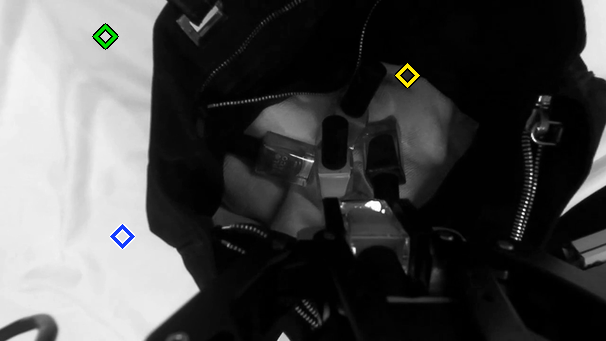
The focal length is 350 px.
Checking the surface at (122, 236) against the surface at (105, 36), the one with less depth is the surface at (105, 36).
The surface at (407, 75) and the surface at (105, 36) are 24 centimeters apart.
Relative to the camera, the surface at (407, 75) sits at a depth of 26 centimeters.
